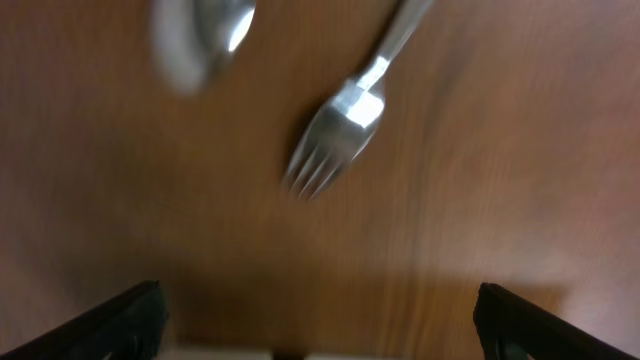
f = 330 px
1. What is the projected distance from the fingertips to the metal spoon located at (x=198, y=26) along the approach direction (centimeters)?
about 8.8 centimeters
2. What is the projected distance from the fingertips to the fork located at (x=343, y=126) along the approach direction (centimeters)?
about 8.5 centimeters
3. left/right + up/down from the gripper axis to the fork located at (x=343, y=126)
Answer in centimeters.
right: 1.3 centimeters; up: 2.8 centimeters
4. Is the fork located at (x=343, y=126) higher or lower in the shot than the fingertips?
higher
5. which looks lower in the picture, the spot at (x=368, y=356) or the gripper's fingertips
the spot at (x=368, y=356)
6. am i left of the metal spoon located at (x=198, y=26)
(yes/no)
no
